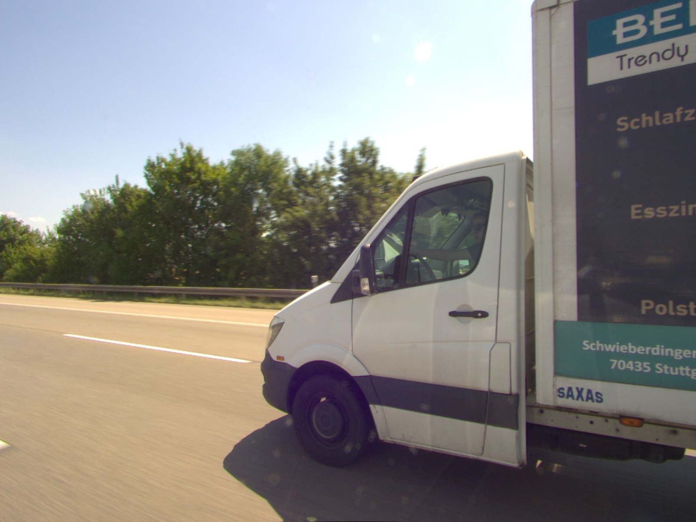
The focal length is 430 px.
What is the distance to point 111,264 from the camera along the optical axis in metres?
27.3

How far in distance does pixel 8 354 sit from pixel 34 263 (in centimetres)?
3408

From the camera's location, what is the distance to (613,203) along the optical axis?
93.9 inches

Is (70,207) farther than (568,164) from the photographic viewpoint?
Yes

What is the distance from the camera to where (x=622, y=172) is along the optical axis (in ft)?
7.86

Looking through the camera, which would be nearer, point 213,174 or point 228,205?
point 228,205

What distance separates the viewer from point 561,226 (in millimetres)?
2468

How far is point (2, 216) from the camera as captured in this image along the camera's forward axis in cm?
4089

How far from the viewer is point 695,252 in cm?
203

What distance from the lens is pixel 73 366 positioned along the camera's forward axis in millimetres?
6869

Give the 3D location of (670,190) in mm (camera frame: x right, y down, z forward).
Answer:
(1586, -332, 2087)

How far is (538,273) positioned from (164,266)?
27.4m

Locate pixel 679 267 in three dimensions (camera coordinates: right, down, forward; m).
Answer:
(1.61, 0.03, 2.06)

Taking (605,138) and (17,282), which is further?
(17,282)

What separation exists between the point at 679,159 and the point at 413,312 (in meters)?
1.68

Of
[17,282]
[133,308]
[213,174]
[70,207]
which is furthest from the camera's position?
[70,207]

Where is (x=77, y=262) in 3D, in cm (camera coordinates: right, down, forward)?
(-2032, 9, 3230)

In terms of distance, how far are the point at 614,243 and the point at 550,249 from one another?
438 mm

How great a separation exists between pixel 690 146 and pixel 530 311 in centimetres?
111

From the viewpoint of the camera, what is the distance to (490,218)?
2.74 meters

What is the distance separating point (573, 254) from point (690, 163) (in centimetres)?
76

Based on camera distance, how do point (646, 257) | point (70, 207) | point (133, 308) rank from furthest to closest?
point (70, 207)
point (133, 308)
point (646, 257)

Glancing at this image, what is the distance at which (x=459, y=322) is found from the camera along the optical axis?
279cm
